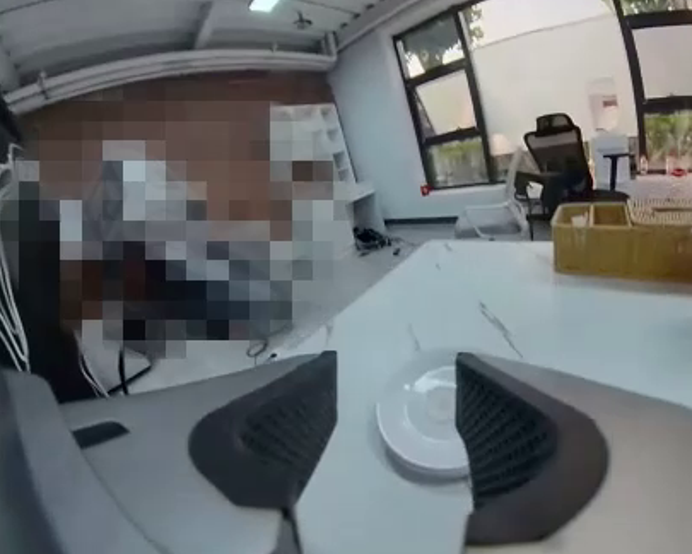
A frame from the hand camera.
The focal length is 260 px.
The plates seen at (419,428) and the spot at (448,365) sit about 0.3 ft from each other.
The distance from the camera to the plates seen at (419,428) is 0.8 ft.
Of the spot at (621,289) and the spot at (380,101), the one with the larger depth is the spot at (380,101).
